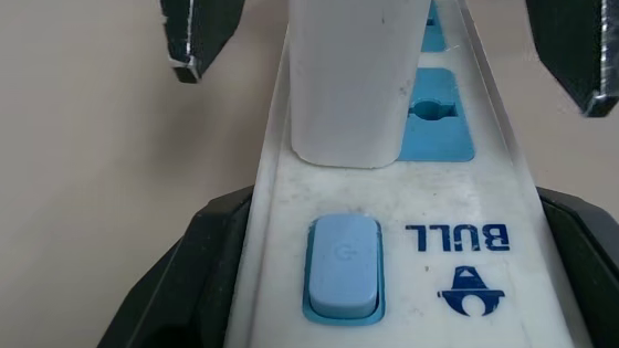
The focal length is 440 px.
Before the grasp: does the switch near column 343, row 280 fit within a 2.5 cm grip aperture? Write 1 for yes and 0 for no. 1
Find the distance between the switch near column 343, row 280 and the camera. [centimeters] about 7.0 cm
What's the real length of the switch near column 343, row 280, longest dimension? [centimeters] about 1.9 cm
